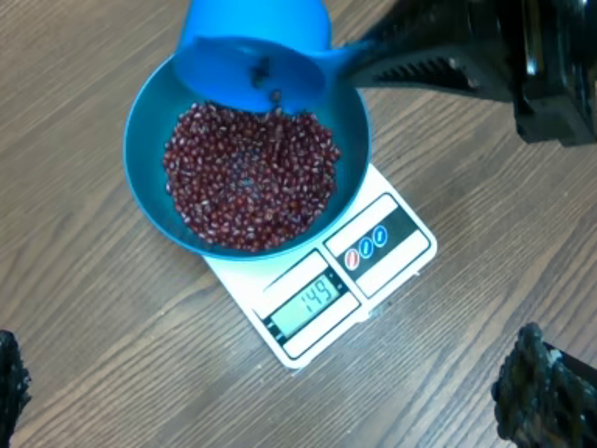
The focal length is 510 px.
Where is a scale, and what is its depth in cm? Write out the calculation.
Position in the image: (308, 291)
Opposite edges: (249, 316), (401, 199)
Size in pixels = sqrt((401 - 249)**2 + (316 - 199)**2) = 192 px
Actual size ~ 15.0 cm
Depth = focal length * actual size / size in pixels = 510 * 15.0 / 192 = 39.8 cm
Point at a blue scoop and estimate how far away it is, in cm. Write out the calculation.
Position in the image: (257, 61)
Opposite edges: (186, 17), (340, 69)
Size in pixels = sqrt((340 - 186)**2 + (69 - 17)**2) = 163 px
Actual size ~ 8.2 cm
Depth = focal length * actual size / size in pixels = 510 * 8.2 / 163 = 25.7 cm
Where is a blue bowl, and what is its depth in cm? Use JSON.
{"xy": [164, 101], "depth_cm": 37.5}
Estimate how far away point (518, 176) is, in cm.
42.4
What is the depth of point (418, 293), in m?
0.399
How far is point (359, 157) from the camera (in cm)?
35.0
